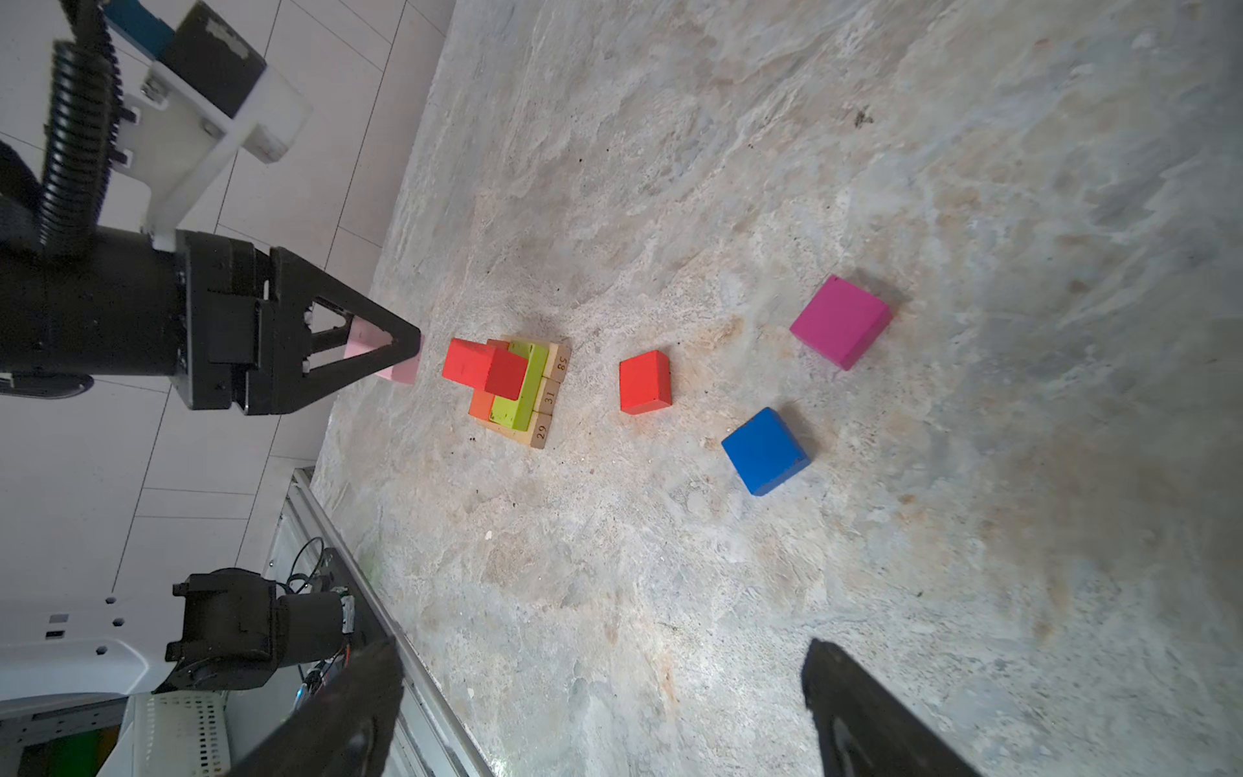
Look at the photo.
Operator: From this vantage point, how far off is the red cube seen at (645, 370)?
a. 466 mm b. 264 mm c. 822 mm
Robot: b. 264 mm
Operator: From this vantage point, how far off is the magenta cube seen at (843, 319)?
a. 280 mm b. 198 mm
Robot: b. 198 mm
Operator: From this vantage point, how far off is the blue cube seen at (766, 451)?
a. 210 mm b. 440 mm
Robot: a. 210 mm
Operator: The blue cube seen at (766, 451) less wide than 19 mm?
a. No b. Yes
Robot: a. No
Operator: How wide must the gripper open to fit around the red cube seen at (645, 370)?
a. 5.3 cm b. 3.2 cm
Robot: b. 3.2 cm
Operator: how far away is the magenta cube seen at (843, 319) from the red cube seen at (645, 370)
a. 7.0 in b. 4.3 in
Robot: b. 4.3 in
